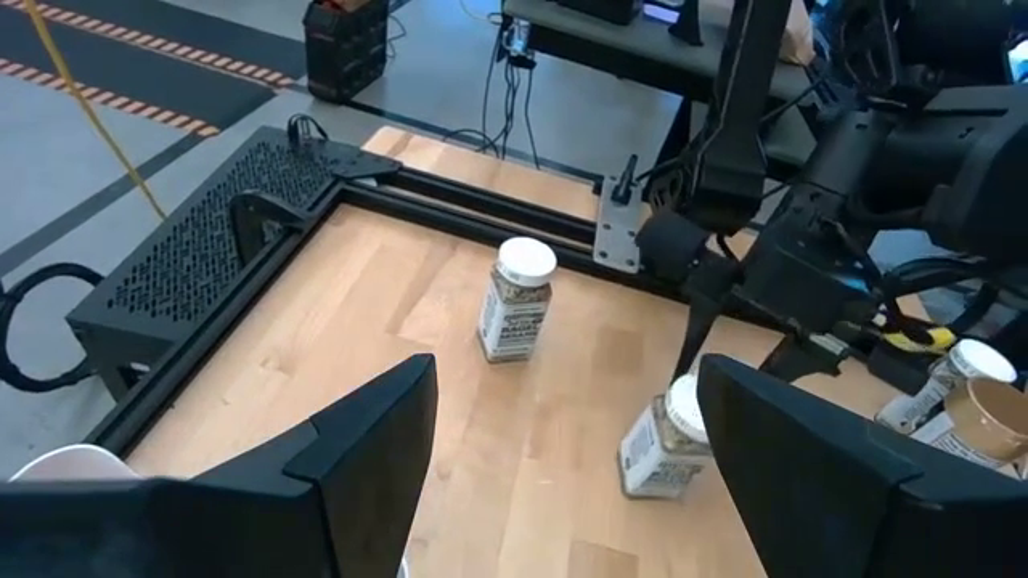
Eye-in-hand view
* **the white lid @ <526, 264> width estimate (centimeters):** 4.4
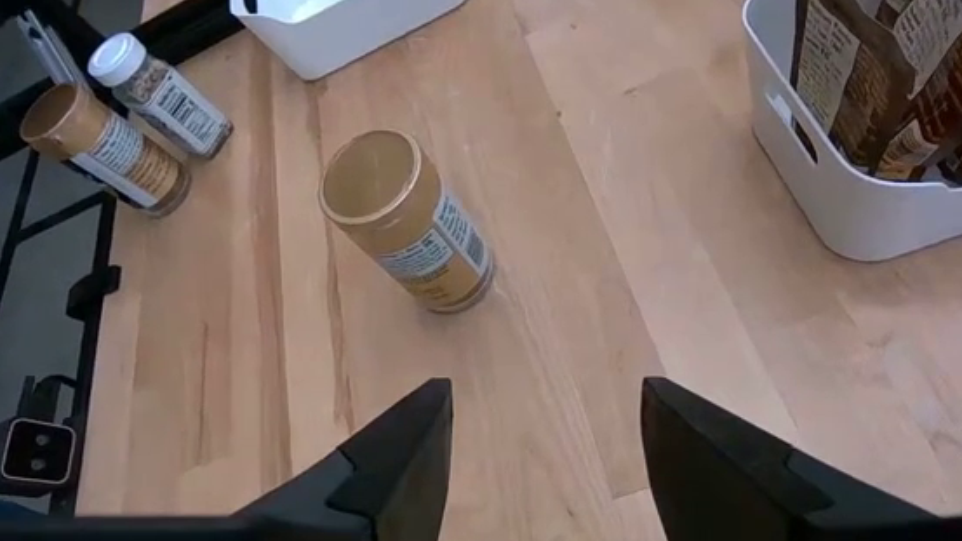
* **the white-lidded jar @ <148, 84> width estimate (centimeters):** 4.7
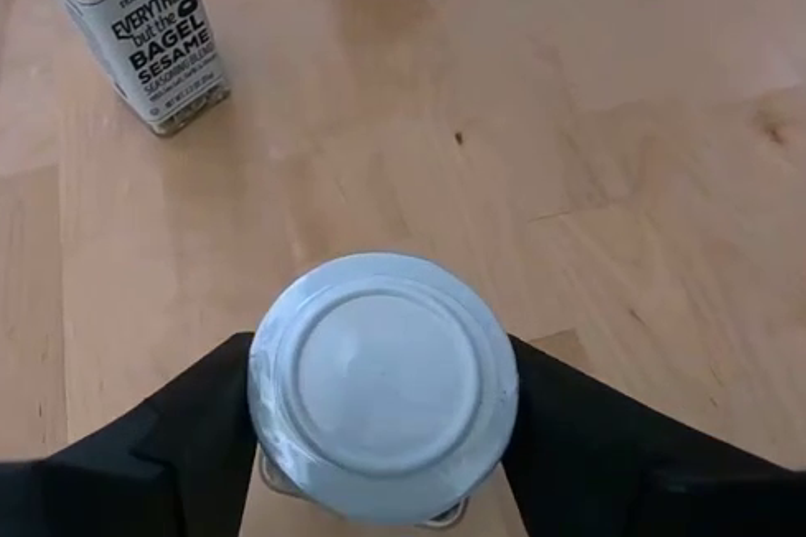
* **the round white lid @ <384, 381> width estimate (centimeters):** 4.3
